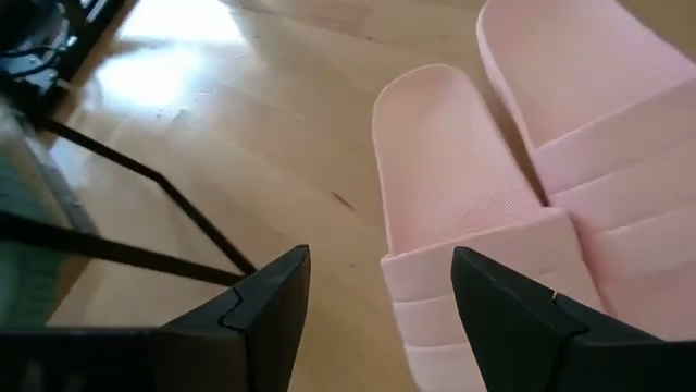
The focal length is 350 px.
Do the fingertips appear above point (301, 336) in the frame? Yes.
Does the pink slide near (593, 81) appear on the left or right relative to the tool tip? Right.
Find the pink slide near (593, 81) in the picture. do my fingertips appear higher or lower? Lower.
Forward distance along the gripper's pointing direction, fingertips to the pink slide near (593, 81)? 4.8 in.
